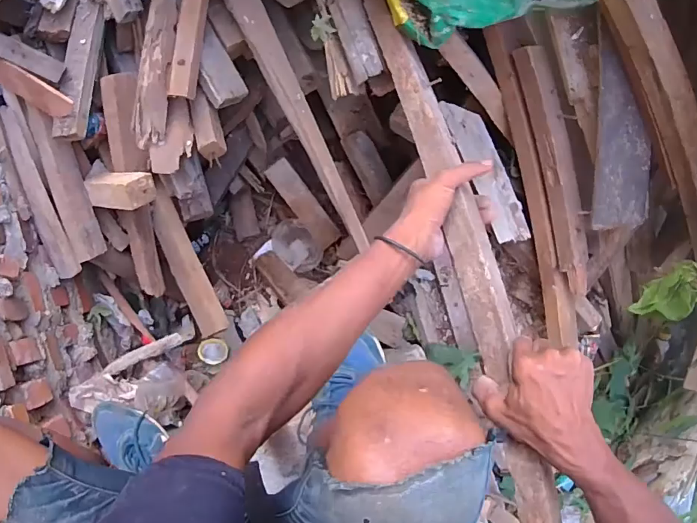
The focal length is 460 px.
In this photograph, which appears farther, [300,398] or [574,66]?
[574,66]

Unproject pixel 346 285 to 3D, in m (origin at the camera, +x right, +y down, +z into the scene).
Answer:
(-0.002, 0.021, 0.396)

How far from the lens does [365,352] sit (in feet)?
2.028

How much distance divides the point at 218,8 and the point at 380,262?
2.124 ft

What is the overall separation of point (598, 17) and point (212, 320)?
0.842 metres

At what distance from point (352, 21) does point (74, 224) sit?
0.613 m

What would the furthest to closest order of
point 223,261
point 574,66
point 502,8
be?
point 223,261 > point 574,66 > point 502,8

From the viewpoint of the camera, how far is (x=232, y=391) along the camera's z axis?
1.054ft

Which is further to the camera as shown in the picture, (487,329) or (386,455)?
(487,329)

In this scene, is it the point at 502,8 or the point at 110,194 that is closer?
the point at 502,8

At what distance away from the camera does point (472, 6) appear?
1.497ft

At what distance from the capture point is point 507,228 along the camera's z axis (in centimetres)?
73.3

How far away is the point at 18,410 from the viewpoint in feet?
1.792

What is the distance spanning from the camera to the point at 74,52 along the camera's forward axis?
68.4 cm

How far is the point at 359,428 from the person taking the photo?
23.0 centimetres

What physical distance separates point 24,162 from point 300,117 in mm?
546

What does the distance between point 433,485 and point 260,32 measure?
73.6 centimetres

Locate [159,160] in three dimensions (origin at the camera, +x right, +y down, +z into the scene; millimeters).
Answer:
(-333, -172, 753)

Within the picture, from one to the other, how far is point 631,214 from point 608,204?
0.172ft

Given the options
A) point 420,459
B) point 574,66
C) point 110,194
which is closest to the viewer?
point 420,459

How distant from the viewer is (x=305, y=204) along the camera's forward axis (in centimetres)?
110.5

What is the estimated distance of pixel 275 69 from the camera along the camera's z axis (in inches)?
28.63

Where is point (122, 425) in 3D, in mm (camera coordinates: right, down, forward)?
(-323, 252, 591)
